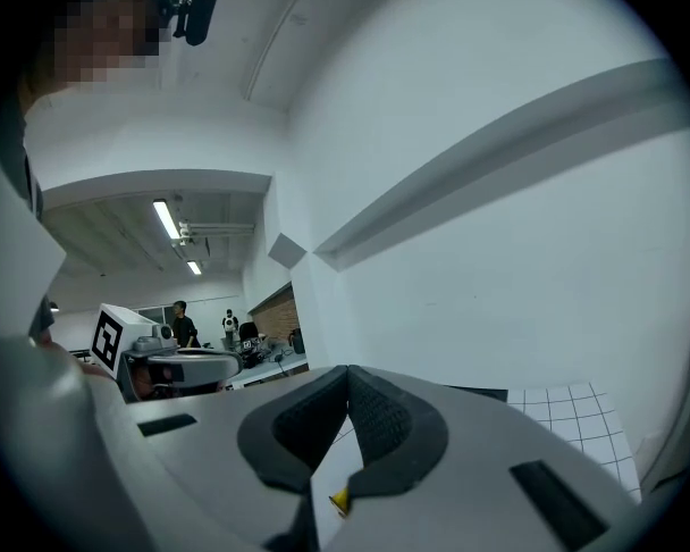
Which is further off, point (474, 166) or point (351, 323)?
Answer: point (351, 323)
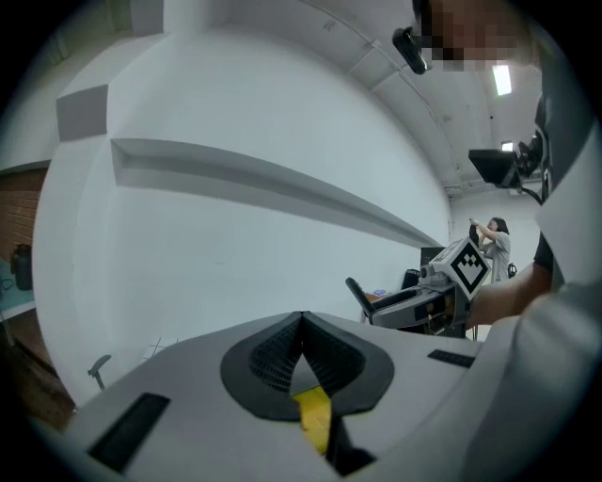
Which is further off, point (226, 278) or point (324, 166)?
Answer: point (324, 166)
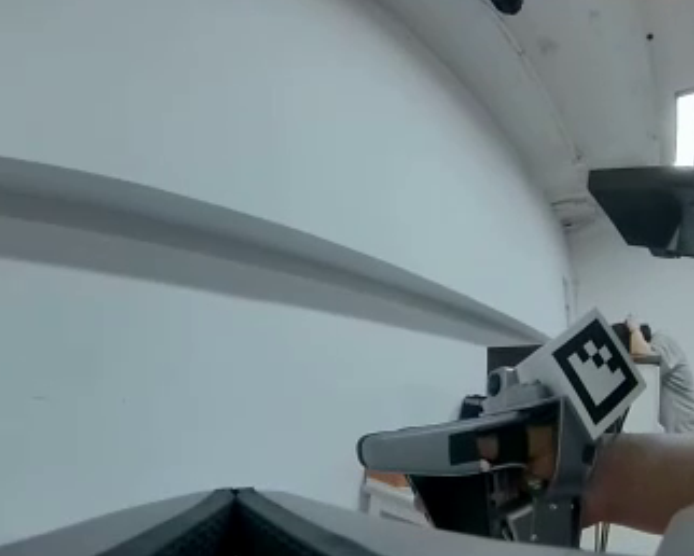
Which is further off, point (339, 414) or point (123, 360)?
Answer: point (339, 414)
